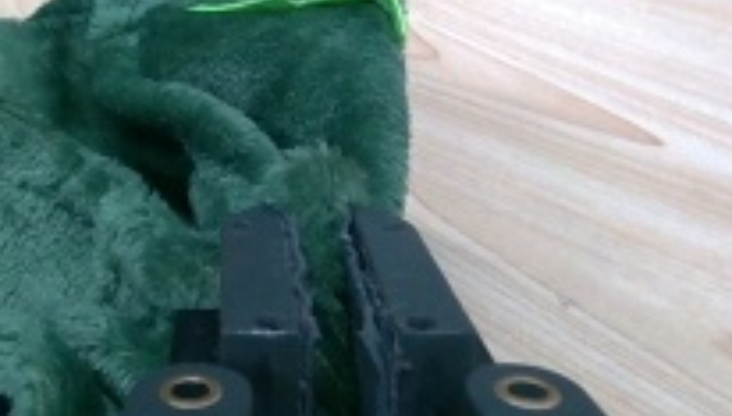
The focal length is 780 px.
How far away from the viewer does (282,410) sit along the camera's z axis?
0.252 feet

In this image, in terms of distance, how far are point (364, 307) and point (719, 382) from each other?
13.6cm

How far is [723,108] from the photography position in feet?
0.80

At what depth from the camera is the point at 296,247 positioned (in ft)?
0.31

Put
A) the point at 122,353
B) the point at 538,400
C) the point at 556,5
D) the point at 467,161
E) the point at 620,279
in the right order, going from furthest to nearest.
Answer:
1. the point at 556,5
2. the point at 467,161
3. the point at 620,279
4. the point at 122,353
5. the point at 538,400

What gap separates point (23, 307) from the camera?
0.10m

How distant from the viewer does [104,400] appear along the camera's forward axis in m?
0.09

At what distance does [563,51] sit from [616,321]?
9.7 cm

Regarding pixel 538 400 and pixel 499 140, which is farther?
pixel 499 140

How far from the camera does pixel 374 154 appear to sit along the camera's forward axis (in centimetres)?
12.2

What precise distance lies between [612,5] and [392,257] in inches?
8.33

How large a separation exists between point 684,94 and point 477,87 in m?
0.06

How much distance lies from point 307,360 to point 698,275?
15.9 cm

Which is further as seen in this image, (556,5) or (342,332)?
(556,5)

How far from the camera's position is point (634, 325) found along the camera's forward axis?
0.20 metres

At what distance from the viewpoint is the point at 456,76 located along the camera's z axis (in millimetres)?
253

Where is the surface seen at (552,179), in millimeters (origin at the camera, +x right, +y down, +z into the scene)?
(51, -8, 228)

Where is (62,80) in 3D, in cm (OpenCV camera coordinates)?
(-6.2, -2.6, 15.0)

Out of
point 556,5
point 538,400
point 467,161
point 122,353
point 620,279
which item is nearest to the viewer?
point 538,400

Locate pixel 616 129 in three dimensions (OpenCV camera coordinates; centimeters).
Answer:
(7.2, -2.3, 24.0)

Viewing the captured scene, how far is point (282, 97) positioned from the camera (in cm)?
13.5

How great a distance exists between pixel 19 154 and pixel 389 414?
0.254 feet
